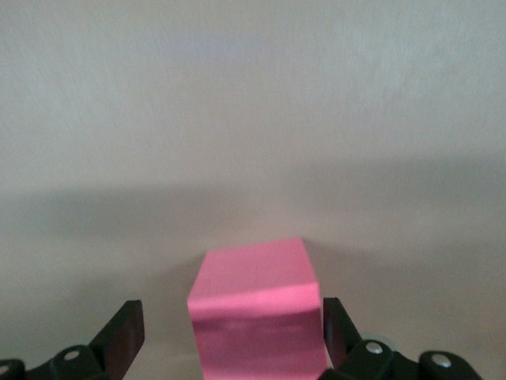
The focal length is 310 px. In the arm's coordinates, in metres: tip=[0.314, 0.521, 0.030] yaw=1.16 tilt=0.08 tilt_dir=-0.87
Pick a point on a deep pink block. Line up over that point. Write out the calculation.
Deep pink block: pixel (255, 302)
Going straight down, the gripper lands at: (234, 302)
Offset right in the picture: about 0.012 m
Offset up in the picture: about 0.015 m
Picture right, in the arm's axes = (cos(yaw), sin(yaw)) = (cos(1.16), sin(1.16)) = (0.399, 0.917)
Picture up, in the arm's axes = (-sin(yaw), cos(yaw)) = (-0.917, 0.399)
Move = offset right * picture right + offset up * picture up = 0.012 * (0.399, 0.917) + 0.015 * (-0.917, 0.399) = (-0.009, 0.017) m
Goal = tip + move = (0.314, 0.521) + (-0.009, 0.017) = (0.305, 0.538) m
Length of the move = sqrt((-0.009)^2 + 0.017^2) = 0.019 m
Lined up before the move (within 0.02 m)? 0.019 < 0.02, so yes
